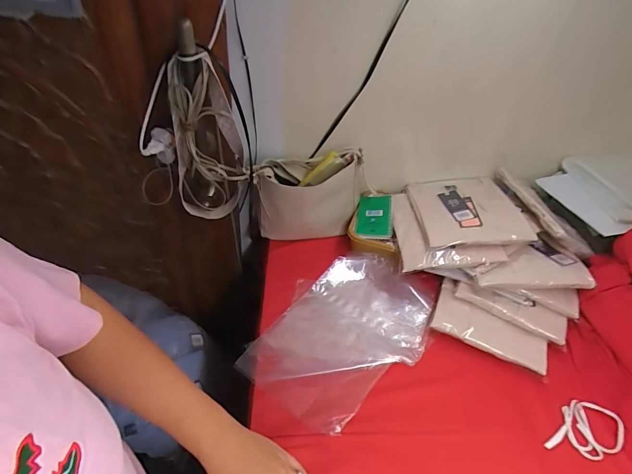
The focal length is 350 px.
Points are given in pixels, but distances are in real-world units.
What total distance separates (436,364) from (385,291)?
0.189 metres

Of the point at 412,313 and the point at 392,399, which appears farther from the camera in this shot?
the point at 412,313

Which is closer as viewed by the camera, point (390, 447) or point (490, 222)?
point (390, 447)

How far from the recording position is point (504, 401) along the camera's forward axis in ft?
2.021

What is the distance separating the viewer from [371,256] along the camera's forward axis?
32.28 inches

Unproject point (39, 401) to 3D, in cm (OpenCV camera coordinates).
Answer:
(-18.8, 11.2, 24.0)

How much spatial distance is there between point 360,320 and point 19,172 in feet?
2.522

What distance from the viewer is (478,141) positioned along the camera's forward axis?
0.999 m

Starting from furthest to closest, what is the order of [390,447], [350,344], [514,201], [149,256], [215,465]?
[149,256], [514,201], [350,344], [390,447], [215,465]

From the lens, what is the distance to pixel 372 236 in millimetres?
815

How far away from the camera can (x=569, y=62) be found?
31.41 inches

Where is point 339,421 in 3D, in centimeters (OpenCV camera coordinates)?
(3.6, 28.6, 54.8)

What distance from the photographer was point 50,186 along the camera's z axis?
763 mm

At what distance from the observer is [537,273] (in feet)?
2.317

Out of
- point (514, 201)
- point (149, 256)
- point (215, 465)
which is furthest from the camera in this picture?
point (149, 256)

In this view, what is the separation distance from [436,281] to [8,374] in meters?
0.736

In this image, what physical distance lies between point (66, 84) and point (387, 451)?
833 millimetres

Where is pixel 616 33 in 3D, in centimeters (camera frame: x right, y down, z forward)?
(63.6, -43.0, 74.9)

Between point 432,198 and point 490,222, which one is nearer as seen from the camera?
point 490,222

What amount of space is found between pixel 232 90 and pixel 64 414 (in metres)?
0.528

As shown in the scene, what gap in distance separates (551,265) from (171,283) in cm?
95.8

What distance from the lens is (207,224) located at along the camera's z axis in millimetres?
937

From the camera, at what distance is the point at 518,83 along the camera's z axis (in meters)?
0.838
